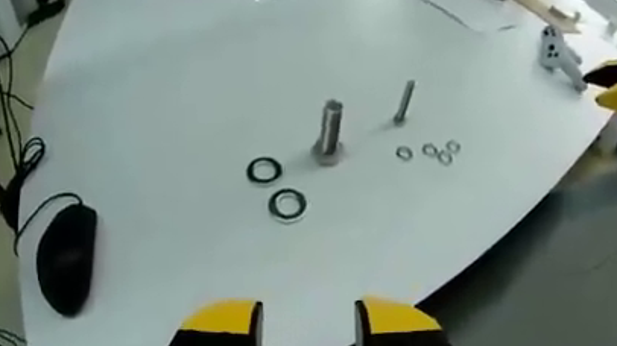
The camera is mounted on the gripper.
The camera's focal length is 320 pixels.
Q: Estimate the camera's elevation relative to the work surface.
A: About 258 mm.
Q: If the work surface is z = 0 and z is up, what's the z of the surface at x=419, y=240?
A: About 0 mm.
